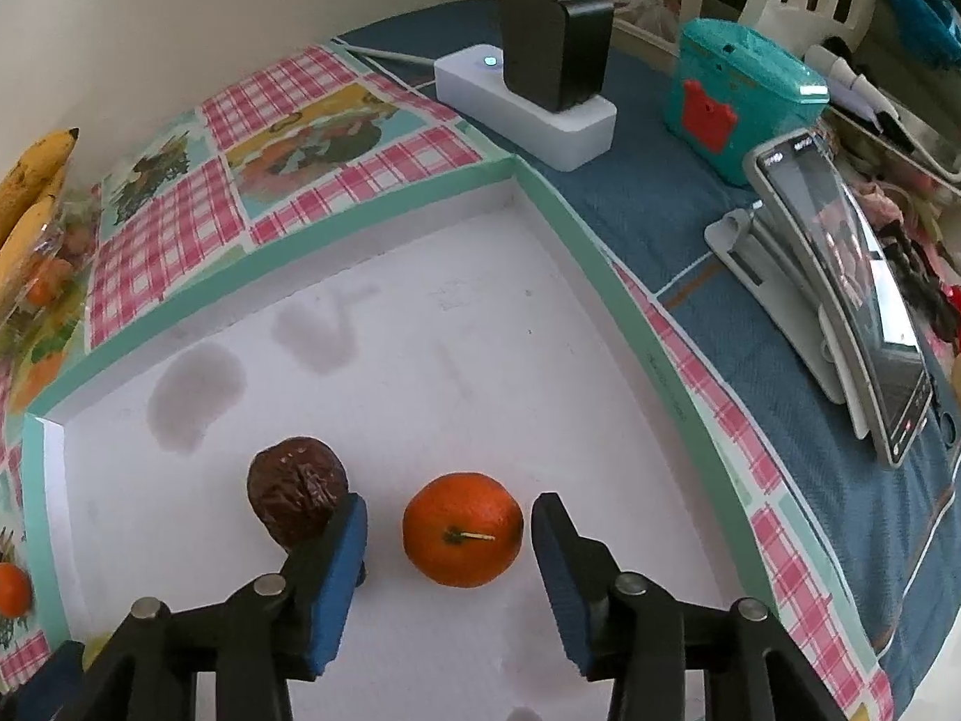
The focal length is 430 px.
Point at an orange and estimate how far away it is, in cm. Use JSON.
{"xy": [461, 526], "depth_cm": 11.7}
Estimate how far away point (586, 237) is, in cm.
14.7
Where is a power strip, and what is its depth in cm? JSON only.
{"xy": [565, 140], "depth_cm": 18.8}
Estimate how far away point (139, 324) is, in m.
0.16
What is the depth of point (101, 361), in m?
0.17
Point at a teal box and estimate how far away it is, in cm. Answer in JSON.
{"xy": [739, 90], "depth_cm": 14.1}
